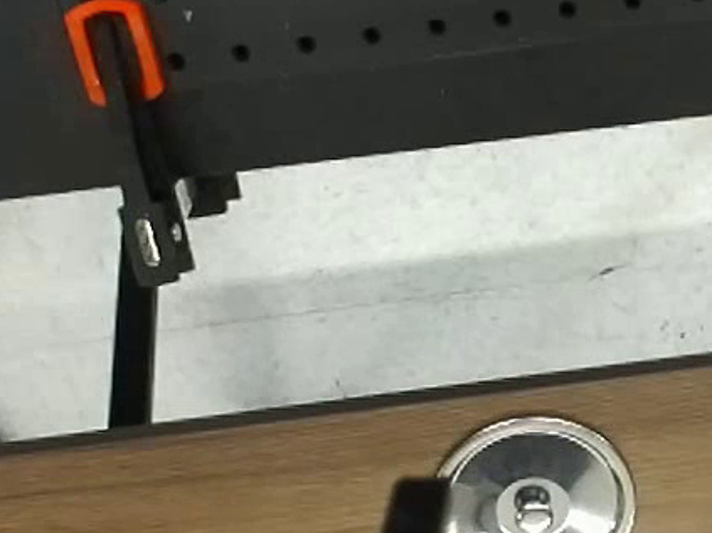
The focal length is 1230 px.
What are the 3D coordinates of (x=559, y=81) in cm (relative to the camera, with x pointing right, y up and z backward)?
(8.1, 7.4, -49.5)

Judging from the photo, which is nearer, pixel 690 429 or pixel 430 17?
pixel 430 17

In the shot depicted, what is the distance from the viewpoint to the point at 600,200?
115.1 cm

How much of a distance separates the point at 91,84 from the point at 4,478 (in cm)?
19.7

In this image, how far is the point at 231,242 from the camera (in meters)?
1.213

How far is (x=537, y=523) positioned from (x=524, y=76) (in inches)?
8.28

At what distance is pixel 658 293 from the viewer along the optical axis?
117.9cm

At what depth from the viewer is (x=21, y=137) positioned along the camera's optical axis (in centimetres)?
52.6

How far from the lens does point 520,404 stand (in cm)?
53.9

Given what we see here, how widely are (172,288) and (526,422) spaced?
2.425 ft

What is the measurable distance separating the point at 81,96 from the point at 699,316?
0.807m

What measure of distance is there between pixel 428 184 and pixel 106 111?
687mm

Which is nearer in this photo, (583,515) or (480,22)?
(480,22)

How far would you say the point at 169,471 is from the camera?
1.894ft

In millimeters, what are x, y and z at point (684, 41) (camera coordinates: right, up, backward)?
(129, 90, -483)

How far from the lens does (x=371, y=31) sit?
49.5cm

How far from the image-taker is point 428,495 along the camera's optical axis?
0.145 m

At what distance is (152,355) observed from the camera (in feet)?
3.566

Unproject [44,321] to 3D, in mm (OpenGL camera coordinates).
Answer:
(-304, -59, -1316)

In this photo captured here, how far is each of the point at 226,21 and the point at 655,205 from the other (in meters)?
0.729

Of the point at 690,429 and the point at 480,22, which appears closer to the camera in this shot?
the point at 480,22
